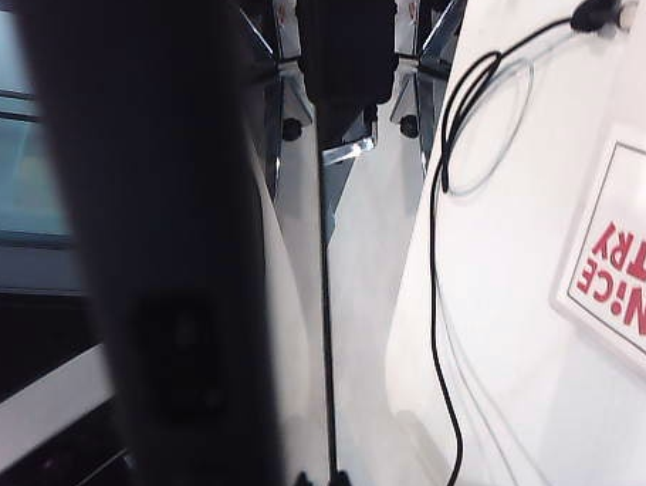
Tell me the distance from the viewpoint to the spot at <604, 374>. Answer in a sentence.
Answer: The camera is 29.9cm from the spot at <604, 374>.
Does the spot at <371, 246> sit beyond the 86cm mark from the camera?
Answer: Yes
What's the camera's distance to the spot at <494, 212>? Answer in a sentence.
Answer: I'd estimate 40.5cm.
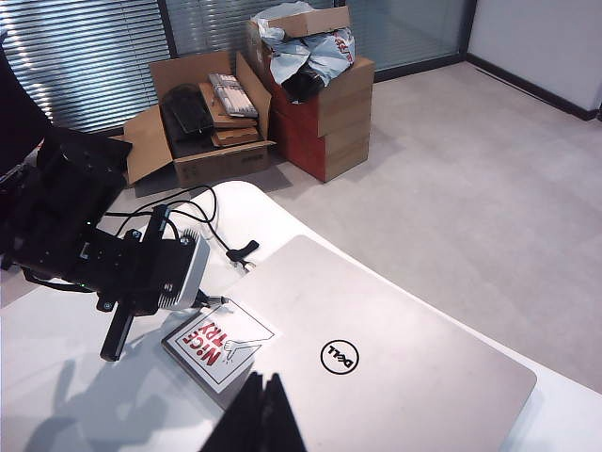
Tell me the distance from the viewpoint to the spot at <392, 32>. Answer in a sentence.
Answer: The camera is 248.5cm from the spot at <392, 32>.
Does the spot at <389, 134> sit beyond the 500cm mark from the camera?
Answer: No
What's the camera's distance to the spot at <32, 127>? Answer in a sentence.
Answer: I'd estimate 143.6cm.
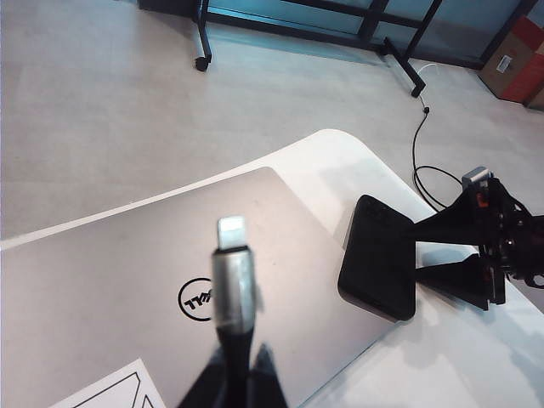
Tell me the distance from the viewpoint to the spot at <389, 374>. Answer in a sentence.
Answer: The camera is 35.8cm from the spot at <389, 374>.
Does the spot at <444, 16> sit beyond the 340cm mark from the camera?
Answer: No
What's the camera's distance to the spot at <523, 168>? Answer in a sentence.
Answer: I'd estimate 207.9cm.
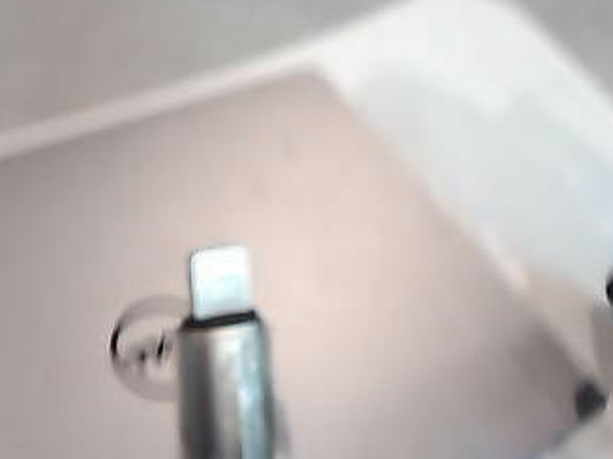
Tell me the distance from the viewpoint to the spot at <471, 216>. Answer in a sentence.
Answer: The camera is 44.4cm from the spot at <471, 216>.
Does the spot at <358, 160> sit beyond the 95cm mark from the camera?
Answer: No
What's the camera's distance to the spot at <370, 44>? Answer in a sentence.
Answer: I'd estimate 51.1cm.
